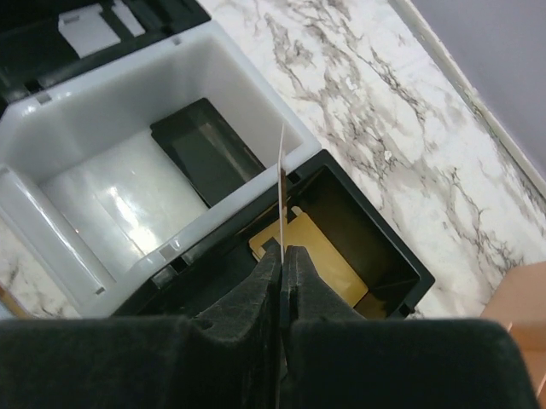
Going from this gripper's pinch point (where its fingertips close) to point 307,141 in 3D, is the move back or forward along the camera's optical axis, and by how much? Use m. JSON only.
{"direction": "forward", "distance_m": 0.102}

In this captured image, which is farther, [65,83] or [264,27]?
[264,27]

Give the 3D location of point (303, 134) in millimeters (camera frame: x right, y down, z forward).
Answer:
(21, -48, 253)

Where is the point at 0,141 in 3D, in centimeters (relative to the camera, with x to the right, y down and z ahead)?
(-15.3, -3.5, 22.0)

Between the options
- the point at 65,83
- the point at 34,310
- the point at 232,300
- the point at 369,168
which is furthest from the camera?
the point at 369,168

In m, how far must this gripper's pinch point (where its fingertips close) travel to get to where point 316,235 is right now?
0.16

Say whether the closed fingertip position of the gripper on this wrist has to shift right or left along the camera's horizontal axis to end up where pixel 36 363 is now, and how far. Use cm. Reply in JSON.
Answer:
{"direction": "left", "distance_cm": 2.6}

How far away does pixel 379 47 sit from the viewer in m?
0.41

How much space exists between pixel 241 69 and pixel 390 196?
184 millimetres

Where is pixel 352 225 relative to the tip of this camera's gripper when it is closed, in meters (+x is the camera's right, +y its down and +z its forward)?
(0.053, -0.004, 0.117)

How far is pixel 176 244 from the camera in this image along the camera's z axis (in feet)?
0.69

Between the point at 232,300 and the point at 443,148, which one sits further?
the point at 443,148

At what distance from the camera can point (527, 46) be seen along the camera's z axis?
14.65 inches

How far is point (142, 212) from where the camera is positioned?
288 millimetres

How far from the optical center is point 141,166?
299 millimetres

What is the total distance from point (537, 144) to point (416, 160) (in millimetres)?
173

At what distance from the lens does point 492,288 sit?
1.136ft

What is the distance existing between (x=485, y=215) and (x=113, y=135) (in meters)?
0.36

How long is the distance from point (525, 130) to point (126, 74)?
43.3cm

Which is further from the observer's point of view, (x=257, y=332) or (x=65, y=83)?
(x=65, y=83)

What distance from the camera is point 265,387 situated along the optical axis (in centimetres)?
7.0

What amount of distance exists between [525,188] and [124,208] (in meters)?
0.42

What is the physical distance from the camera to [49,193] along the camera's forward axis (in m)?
0.28

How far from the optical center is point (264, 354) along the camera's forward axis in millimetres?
67

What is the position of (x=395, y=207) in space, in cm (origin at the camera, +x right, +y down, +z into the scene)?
(11.8, 0.3, 34.8)

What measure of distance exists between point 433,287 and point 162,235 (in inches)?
9.50

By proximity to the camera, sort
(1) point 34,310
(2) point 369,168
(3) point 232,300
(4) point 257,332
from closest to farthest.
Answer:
1. (4) point 257,332
2. (3) point 232,300
3. (1) point 34,310
4. (2) point 369,168
